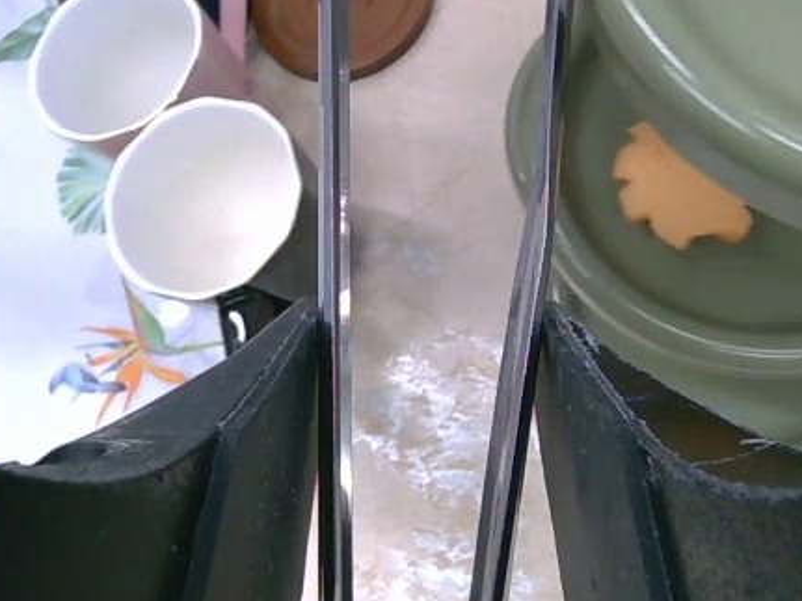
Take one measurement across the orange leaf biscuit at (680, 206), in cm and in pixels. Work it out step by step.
Physical span ≈ 4.1 cm
Edges: (616, 152), (721, 240)
Span in pixels = √((721 − 616)² + (240 − 152)²) = 137 px
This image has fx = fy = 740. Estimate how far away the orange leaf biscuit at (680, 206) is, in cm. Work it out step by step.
Distance from the camera = focal length × physical span / span in pixels = 740 × 4.1 / 137 = 22.1 cm
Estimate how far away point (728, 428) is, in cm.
8.3
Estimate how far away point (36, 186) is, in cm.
42.9
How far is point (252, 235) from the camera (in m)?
0.309
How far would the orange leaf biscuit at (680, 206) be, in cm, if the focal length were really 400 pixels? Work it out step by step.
Distance from the camera = focal length × physical span / span in pixels = 400 × 4.1 / 137 = 12.0 cm
